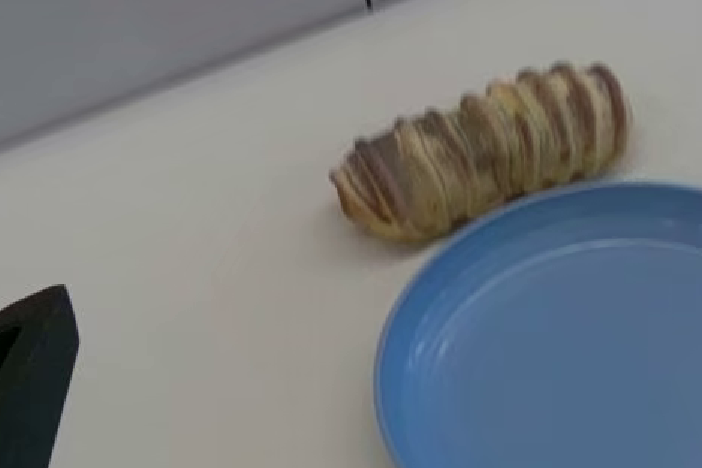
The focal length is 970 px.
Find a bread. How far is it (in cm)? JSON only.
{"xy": [482, 151], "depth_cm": 46.7}
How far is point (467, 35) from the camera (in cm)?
59.5
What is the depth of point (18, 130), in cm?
61.5
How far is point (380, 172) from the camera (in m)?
0.469
